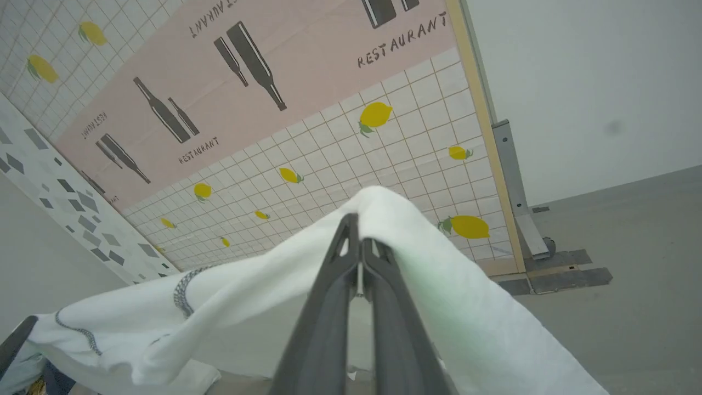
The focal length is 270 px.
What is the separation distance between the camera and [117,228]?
1099mm

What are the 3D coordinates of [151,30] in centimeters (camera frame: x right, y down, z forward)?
(-44.8, -37.4, 58.7)

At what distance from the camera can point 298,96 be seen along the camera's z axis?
1.959 ft

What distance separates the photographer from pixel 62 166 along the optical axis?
94.6 centimetres

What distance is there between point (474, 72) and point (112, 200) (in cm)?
125.4

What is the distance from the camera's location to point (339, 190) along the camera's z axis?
721 mm

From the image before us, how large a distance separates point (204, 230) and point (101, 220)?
530 millimetres

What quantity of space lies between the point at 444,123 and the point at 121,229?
4.252ft

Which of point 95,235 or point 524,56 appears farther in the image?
point 95,235

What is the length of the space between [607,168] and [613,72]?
9.96 inches

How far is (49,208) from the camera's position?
3.782 feet

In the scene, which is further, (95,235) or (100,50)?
(95,235)

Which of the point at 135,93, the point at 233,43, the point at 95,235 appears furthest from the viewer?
the point at 95,235

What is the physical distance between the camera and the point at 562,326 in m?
0.590

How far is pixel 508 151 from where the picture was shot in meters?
0.715

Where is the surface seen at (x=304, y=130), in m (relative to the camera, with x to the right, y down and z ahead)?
(-0.109, -0.158, 0.642)

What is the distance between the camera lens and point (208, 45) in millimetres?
578

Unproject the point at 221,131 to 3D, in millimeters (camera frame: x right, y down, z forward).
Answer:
(-335, -170, 698)

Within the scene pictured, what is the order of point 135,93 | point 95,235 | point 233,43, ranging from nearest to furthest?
point 233,43, point 135,93, point 95,235

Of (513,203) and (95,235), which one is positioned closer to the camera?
(513,203)

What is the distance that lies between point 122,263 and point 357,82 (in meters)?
1.466

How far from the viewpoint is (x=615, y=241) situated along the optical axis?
669 mm

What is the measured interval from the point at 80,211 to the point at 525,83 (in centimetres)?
165.3
